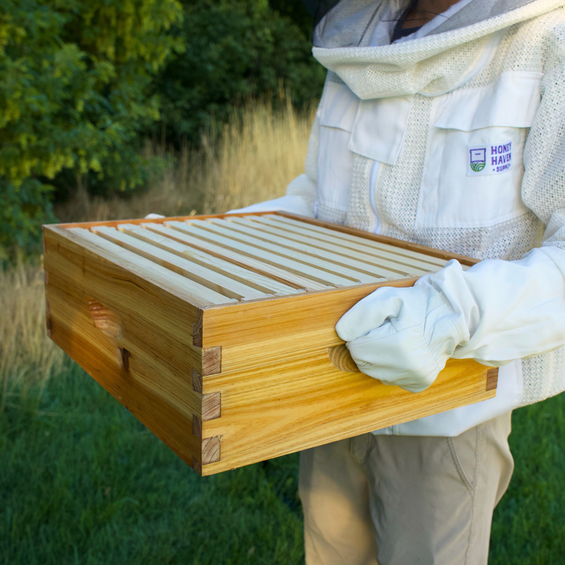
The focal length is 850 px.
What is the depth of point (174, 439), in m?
0.973
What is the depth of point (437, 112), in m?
1.217
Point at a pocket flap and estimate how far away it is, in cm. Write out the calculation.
Position in the image: (493, 103)
Edge pixels: (434, 124), (539, 91)
Span in pixels = sqrt((539 - 434)^2 + (124 - 91)^2) = 110 px
Actual span ≈ 14.7 cm
Distance = focal length * actual span / span in pixels = 850 * 14.7 / 110 = 113.6 cm
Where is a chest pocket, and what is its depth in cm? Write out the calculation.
Position in the image: (478, 153)
Edge pixels: (445, 227), (513, 71)
Span in pixels = sqrt((513 - 445)^2 + (227 - 71)^2) = 170 px
Actual span ≈ 23.4 cm
Distance = focal length * actual span / span in pixels = 850 * 23.4 / 170 = 117.0 cm
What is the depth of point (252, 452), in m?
0.949
